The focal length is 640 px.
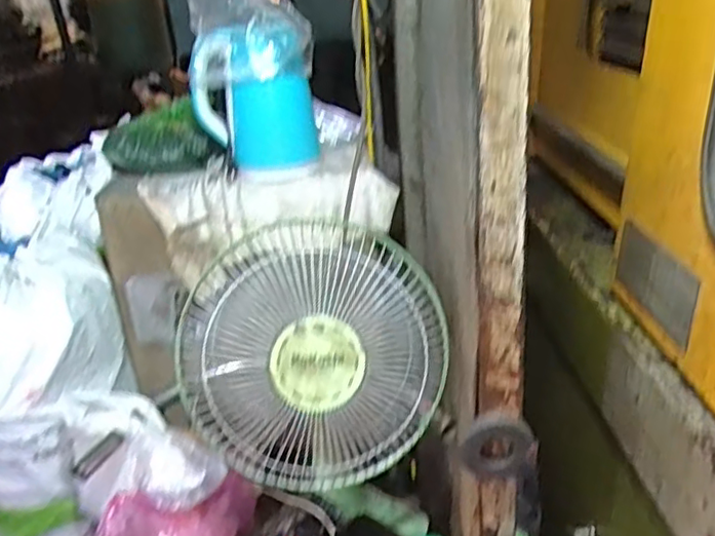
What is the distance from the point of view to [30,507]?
1199 millimetres

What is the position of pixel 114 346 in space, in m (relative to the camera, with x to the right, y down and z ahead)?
(-0.453, 0.146, 1.188)

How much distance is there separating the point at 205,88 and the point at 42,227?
432 mm

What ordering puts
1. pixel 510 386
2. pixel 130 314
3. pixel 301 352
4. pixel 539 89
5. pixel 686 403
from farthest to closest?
pixel 539 89
pixel 130 314
pixel 301 352
pixel 686 403
pixel 510 386

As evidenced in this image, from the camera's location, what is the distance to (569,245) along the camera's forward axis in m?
1.012

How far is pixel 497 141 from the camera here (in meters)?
0.488

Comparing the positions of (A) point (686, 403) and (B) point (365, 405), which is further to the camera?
(B) point (365, 405)

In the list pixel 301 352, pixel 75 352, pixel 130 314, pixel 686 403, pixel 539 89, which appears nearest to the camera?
pixel 686 403

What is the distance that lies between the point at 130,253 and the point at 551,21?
93.8 cm

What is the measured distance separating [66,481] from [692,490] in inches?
40.41

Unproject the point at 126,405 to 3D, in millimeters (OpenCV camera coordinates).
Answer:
(-370, 220, 1023)

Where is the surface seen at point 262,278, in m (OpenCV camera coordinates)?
(-0.121, 0.014, 0.809)

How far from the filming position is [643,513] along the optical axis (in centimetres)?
76.8

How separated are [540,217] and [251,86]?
550 mm

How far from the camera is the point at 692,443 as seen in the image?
619 mm

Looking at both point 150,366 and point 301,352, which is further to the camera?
point 150,366

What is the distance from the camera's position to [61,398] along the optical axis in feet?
3.515

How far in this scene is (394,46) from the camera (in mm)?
1131

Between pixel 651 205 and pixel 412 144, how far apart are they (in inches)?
20.84

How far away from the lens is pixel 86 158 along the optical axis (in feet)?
5.340

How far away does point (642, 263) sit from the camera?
2.451ft

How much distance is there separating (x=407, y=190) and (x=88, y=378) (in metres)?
0.667

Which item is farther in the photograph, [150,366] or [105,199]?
[150,366]
